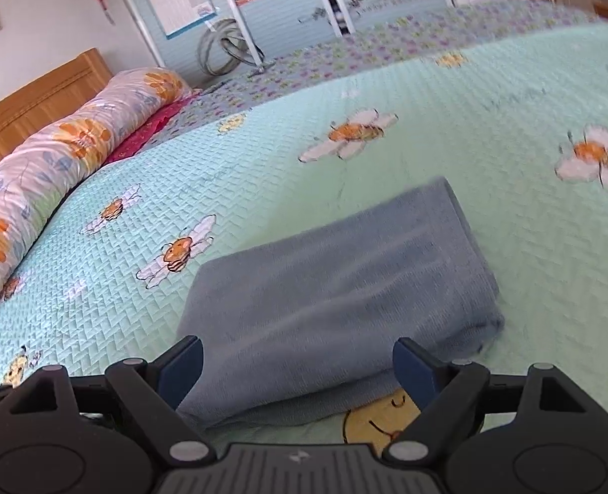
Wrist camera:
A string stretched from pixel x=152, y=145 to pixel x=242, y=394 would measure 117 cm.
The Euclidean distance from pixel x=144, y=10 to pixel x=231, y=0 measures 67 cm.
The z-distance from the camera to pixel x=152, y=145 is 120 cm.
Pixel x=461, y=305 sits 22 cm from the camera.
